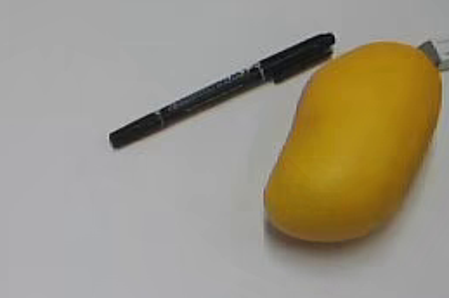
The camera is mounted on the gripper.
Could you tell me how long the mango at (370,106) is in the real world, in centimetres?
10.3 cm.

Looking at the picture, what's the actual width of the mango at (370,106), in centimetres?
5.8 cm.

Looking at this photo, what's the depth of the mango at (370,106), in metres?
0.376 m.

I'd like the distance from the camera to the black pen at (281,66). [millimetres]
453 mm.

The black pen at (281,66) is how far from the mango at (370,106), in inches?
3.4 in.

